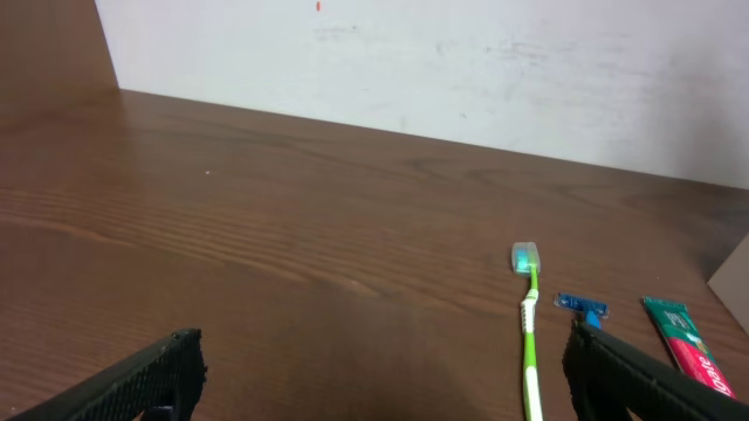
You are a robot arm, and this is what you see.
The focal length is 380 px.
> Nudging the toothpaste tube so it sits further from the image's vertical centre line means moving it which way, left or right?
right
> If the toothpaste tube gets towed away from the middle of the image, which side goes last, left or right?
left
